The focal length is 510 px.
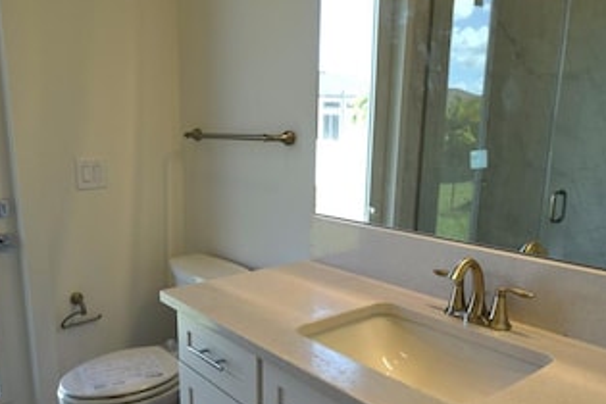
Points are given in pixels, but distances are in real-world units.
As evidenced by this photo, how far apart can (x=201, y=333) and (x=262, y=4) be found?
1.15 metres

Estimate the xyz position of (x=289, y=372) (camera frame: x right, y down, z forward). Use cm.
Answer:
(-3, 34, 101)

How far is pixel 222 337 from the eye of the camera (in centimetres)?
120

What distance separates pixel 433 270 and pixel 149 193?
135 cm

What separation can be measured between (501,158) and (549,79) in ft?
0.66

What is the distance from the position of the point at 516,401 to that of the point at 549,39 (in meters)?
0.78

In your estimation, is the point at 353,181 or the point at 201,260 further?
the point at 201,260

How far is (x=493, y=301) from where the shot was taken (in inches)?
47.7

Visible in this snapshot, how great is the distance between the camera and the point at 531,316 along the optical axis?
3.91 feet

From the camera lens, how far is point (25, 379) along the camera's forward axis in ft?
6.49

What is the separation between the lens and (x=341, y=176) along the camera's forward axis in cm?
165

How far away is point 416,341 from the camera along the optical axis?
1.26 meters

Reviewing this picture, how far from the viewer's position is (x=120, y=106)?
81.5 inches

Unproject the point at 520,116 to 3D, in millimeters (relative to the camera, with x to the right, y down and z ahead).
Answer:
(496, -195, 1269)

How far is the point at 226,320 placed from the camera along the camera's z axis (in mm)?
1182

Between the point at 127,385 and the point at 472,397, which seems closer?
the point at 472,397

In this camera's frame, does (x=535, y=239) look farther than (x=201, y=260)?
No

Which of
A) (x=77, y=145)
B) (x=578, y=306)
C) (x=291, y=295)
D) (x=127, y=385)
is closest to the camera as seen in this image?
(x=578, y=306)

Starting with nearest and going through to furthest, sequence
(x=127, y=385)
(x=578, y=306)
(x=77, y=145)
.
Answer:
(x=578, y=306) → (x=127, y=385) → (x=77, y=145)

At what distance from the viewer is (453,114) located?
141 cm

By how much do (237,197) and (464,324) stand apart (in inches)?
42.2

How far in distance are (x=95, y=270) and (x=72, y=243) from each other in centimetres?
16

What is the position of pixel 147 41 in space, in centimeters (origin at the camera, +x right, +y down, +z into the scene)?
(-67, -67, 213)
